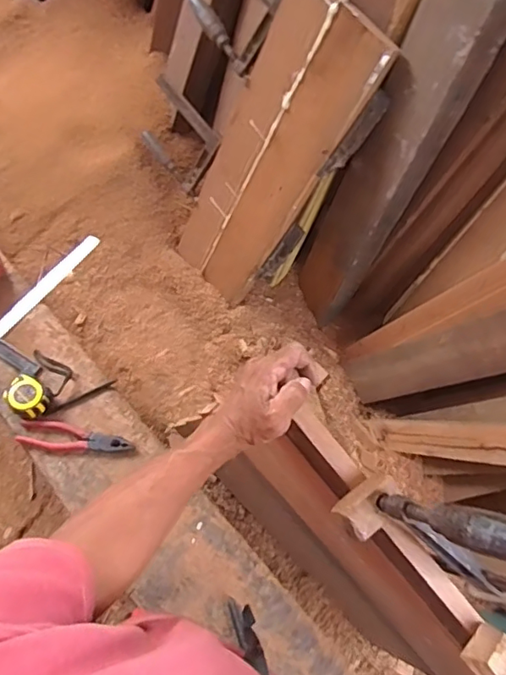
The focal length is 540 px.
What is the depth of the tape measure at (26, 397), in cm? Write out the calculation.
Edges: (10, 384), (45, 411)
Physical span across the line of sight: about 7.6 cm
Span in the image = sqrt((45 - 10)^2 + (411 - 384)^2) = 44 px
Depth = focal length * physical span / span in the image = 540 * 7.6 / 44 = 93.3 cm
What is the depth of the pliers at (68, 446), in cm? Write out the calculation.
Edges: (14, 436), (133, 451)
Physical span across the line of sight: about 20.2 cm
Span in the image = sqrt((133 - 14)^2 + (451 - 436)^2) = 120 px
Depth = focal length * physical span / span in the image = 540 * 20.2 / 120 = 90.9 cm
